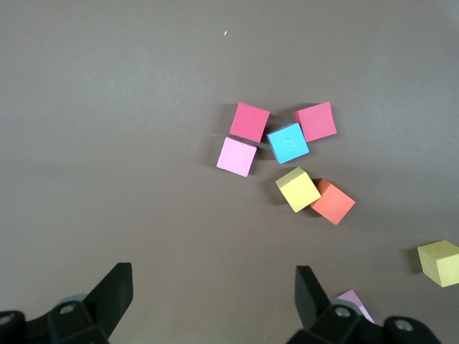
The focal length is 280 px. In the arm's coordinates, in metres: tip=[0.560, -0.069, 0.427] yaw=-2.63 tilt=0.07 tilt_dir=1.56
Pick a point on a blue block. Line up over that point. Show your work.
Blue block: pixel (287, 142)
Spot straight below the gripper: (234, 173)
Offset right in the picture ≈ 0.103 m
Offset up in the picture ≈ 0.065 m
Picture right, in the arm's axes = (cos(yaw), sin(yaw)) = (cos(-2.63), sin(-2.63)) = (-0.872, -0.490)
Picture up, in the arm's axes = (-sin(yaw), cos(yaw)) = (0.490, -0.872)
Move = offset right * picture right + offset up * picture up = 0.103 * (-0.872, -0.490) + 0.065 * (0.490, -0.872) = (-0.058, -0.107) m
Goal = tip + move = (0.560, -0.069) + (-0.058, -0.107) = (0.502, -0.176) m
Length of the move = sqrt((-0.058)^2 + (-0.107)^2) = 0.122 m
Lined up before moving (within 0.02 m)? 0.122 >= 0.02, so no
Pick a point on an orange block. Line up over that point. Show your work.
Orange block: pixel (333, 204)
Spot straight below the gripper: (234, 173)
Offset right in the picture ≈ 0.194 m
Offset up in the picture ≈ -0.056 m
Picture right, in the arm's axes = (cos(yaw), sin(yaw)) = (cos(-2.63), sin(-2.63)) = (-0.872, -0.490)
Picture up, in the arm's axes = (-sin(yaw), cos(yaw)) = (0.490, -0.872)
Move = offset right * picture right + offset up * picture up = 0.194 * (-0.872, -0.490) + (-0.056) * (0.490, -0.872) = (-0.197, -0.046) m
Goal = tip + move = (0.560, -0.069) + (-0.197, -0.046) = (0.363, -0.115) m
Length of the move = sqrt((-0.197)^2 + (-0.046)^2) = 0.202 m
Lined up before moving (within 0.02 m)? 0.202 >= 0.02, so no
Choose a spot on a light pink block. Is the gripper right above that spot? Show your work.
Light pink block: pixel (238, 154)
Spot straight below the gripper: (234, 173)
Offset right in the picture ≈ 0.010 m
Offset up in the picture ≈ 0.045 m
Picture right, in the arm's axes = (cos(yaw), sin(yaw)) = (cos(-2.63), sin(-2.63)) = (-0.872, -0.490)
Picture up, in the arm's axes = (-sin(yaw), cos(yaw)) = (0.490, -0.872)
Move = offset right * picture right + offset up * picture up = 0.010 * (-0.872, -0.490) + 0.045 * (0.490, -0.872) = (0.013, -0.044) m
Goal = tip + move = (0.560, -0.069) + (0.013, -0.044) = (0.573, -0.113) m
Length of the move = sqrt(0.013^2 + (-0.044)^2) = 0.046 m
Lined up (within 0.02 m)? 0.046 >= 0.02, so no
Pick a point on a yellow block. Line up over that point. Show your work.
Yellow block: pixel (297, 186)
Spot straight below the gripper: (234, 173)
Offset right in the picture ≈ 0.122 m
Offset up in the picture ≈ -0.018 m
Picture right, in the arm's axes = (cos(yaw), sin(yaw)) = (cos(-2.63), sin(-2.63)) = (-0.872, -0.490)
Picture up, in the arm's axes = (-sin(yaw), cos(yaw)) = (0.490, -0.872)
Move = offset right * picture right + offset up * picture up = 0.122 * (-0.872, -0.490) + (-0.018) * (0.490, -0.872) = (-0.115, -0.044) m
Goal = tip + move = (0.560, -0.069) + (-0.115, -0.044) = (0.445, -0.113) m
Length of the move = sqrt((-0.115)^2 + (-0.044)^2) = 0.123 m
Lined up before moving (within 0.02 m)? 0.123 >= 0.02, so no
